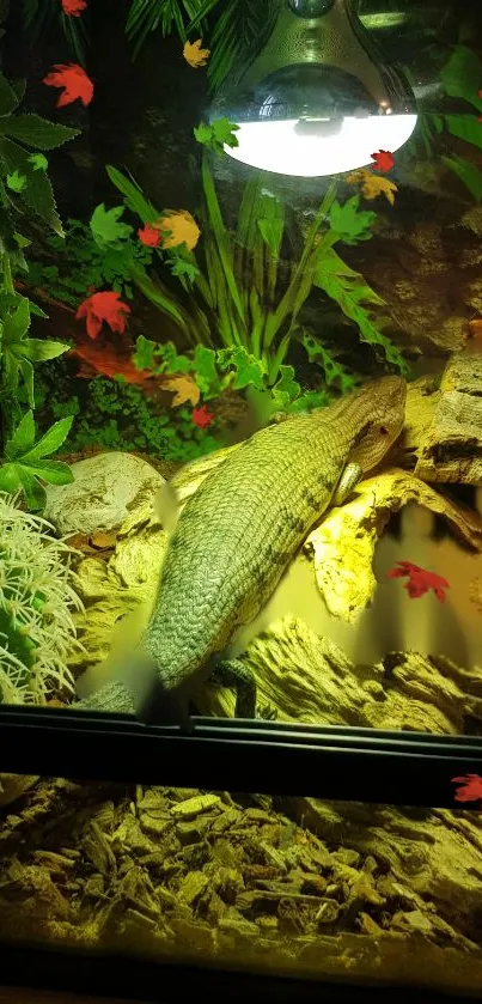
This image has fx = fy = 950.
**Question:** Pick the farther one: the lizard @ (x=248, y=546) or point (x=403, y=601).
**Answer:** Farther: the lizard @ (x=248, y=546)

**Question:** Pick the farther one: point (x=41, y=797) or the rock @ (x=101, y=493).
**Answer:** Farther: the rock @ (x=101, y=493)

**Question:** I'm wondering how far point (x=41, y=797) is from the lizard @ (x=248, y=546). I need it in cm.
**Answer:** Approximately 26.8 cm.

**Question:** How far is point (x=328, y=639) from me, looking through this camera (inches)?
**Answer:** 29.8 in from the camera.

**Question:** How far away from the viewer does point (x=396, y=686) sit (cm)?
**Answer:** Maybe 72.6 cm.

